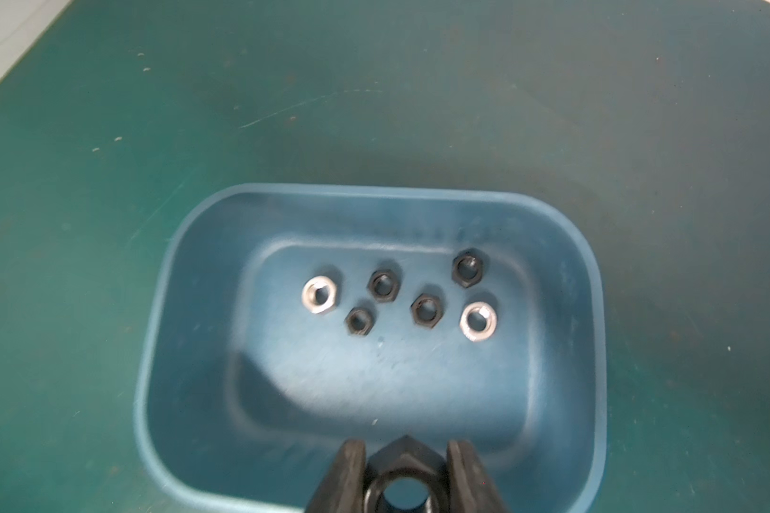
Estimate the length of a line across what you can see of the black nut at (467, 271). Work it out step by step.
Physical size ≈ 3.0 cm
Edge pixels: (467, 251), (467, 287)
Apparent size = 287 - 251 = 36 px
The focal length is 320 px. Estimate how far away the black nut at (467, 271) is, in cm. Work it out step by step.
Depth = focal length · physical size / apparent size = 320 · 3.0 / 36 = 26.7 cm
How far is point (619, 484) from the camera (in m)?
0.244
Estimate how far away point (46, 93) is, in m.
0.356
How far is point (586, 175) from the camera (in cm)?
30.8
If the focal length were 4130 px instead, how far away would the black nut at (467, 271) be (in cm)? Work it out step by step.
Depth = focal length · physical size / apparent size = 4130 · 3.0 / 36 = 344.2 cm
